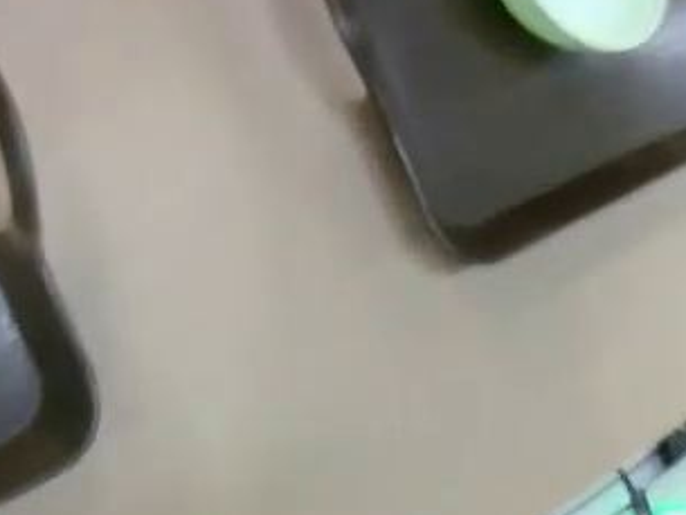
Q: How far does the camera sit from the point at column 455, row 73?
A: 47.1 cm.
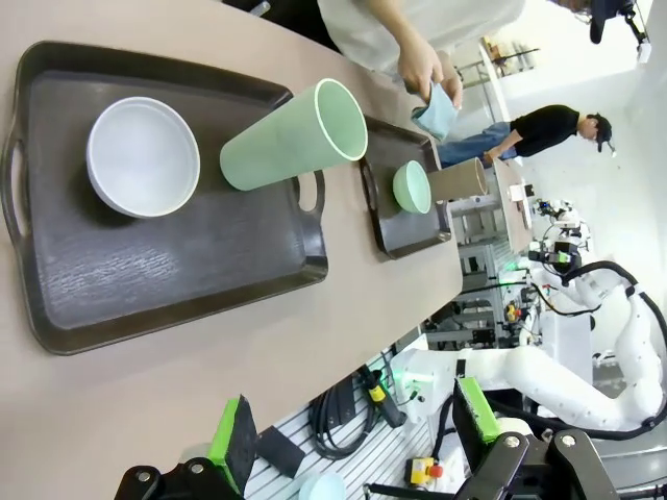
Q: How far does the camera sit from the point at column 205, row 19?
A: 45.3 cm.
